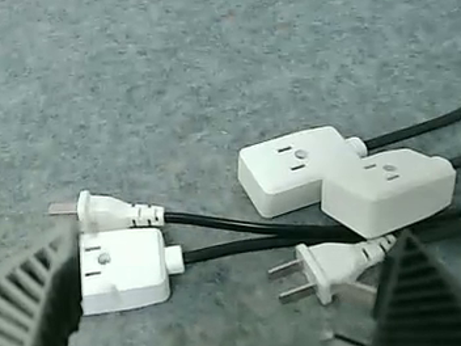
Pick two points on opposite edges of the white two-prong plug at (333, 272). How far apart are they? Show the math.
True size ≈ 2.0 cm
Edges: (330, 243), (336, 294)
Apparent size = √((336 − 330)² + (294 − 243)²) = 51 px
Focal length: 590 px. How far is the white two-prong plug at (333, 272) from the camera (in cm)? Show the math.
Depth = focal length × true size / apparent size = 590 × 2.0 / 51 = 23.1 cm
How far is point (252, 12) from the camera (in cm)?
37.2
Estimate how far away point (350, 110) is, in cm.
30.2
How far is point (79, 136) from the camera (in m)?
0.325
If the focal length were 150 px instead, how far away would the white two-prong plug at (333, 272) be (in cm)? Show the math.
Depth = focal length × true size / apparent size = 150 × 2.0 / 51 = 5.9 cm
